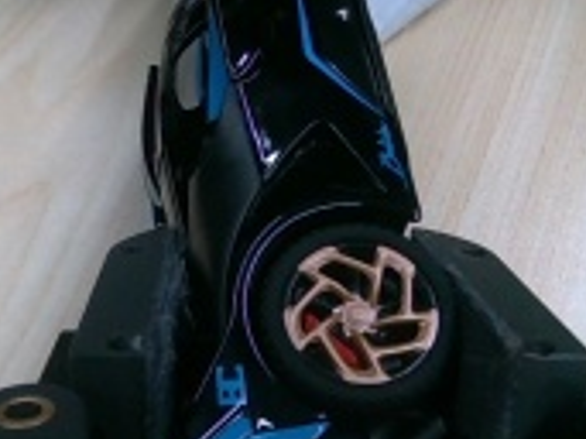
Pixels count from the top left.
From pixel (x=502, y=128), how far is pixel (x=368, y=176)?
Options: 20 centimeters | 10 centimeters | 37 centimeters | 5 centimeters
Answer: 10 centimeters
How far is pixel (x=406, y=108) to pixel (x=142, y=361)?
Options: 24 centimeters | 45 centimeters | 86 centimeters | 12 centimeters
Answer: 12 centimeters
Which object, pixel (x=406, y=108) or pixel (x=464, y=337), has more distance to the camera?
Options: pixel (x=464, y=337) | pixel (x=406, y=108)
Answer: pixel (x=406, y=108)
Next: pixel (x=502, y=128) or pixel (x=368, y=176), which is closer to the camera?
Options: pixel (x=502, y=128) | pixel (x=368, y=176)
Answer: pixel (x=368, y=176)
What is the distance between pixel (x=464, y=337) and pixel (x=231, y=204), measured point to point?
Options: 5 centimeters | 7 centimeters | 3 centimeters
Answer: 3 centimeters
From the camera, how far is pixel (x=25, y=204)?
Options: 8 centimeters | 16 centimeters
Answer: 16 centimeters
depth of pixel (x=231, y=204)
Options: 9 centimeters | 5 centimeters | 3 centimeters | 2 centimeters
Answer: 9 centimeters
